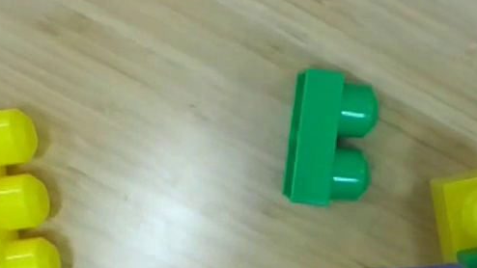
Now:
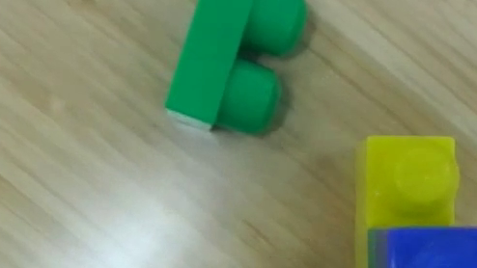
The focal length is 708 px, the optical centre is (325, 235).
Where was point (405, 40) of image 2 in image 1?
[453, 98]
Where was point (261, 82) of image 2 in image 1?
[355, 162]
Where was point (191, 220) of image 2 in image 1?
[316, 267]
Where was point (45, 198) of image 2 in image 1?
out of view
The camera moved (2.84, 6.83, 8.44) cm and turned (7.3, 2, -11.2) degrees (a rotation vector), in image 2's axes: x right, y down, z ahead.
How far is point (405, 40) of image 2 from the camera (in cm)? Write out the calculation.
Same point in image 1: (453, 98)
Lens distortion: small
Without the rotation = (453, 98) rotated by (-7.3, -2, 11.2) degrees = (441, 214)
Disparity in y = 214 - 40 = 174 px
Pixels from centre = 214 - 235 = -21 px
Depth = (focal length * move down - pixels from centre * move ahead) / disparity = (708 * 6.83 - (-21) * 8.44) / 174 = (4835.64 - (-177.24)) / 174 = 5012.88 / 174 = 28.8 cm
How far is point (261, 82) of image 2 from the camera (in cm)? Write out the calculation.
Same point in image 1: (355, 162)
Lens distortion: small
Without the rotation = (355, 162) rotated by (-7.3, -2, 11.2) degrees = (335, 257)
Disparity in y = 257 - 82 = 175 px
Pixels from centre = 257 - 235 = 22 px
Depth = (focal length * move down - pixels from centre * move ahead) / disparity = (708 * 6.83 - 22 * 8.44) / 175 = (4835.64 - 185.68) / 175 = 4649.96 / 175 = 26.6 cm
